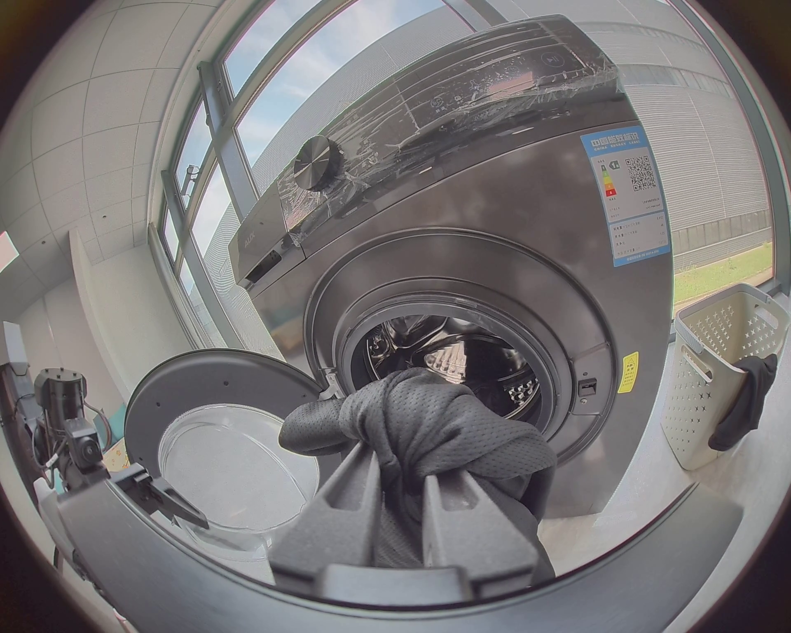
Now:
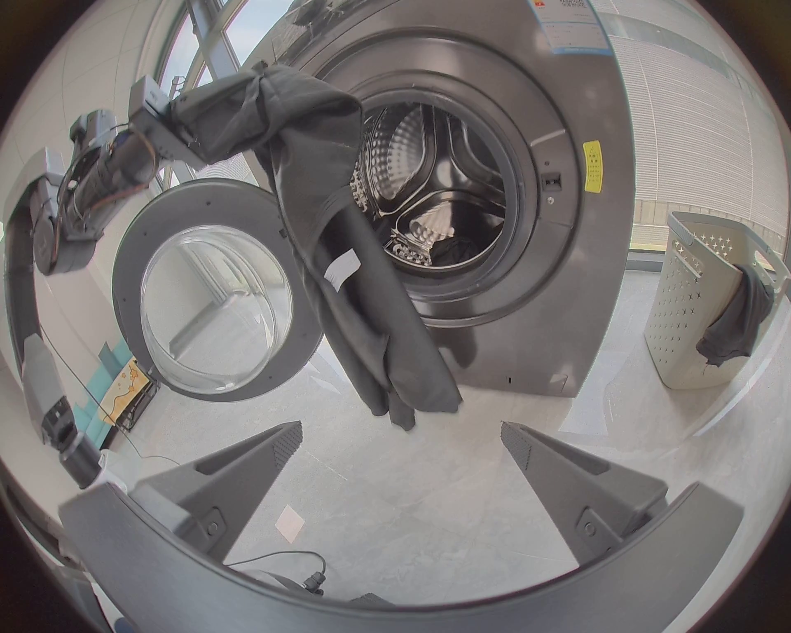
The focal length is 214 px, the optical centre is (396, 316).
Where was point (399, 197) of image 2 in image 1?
[413, 334]
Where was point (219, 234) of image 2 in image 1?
[240, 415]
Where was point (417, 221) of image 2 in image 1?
[432, 356]
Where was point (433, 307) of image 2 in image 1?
hidden
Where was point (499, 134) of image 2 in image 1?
[542, 353]
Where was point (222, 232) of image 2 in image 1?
[243, 412]
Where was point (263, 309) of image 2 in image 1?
[290, 483]
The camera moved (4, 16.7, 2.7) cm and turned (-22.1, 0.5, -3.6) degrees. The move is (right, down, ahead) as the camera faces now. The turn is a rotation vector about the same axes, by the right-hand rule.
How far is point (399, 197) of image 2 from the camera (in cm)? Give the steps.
Same point in image 1: (413, 334)
Lens distortion: too large to triangulate
Depth ≈ 57.6 cm
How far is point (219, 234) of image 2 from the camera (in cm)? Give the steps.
Same point in image 1: (240, 415)
Lens distortion: too large to triangulate
Depth ≈ 28.6 cm
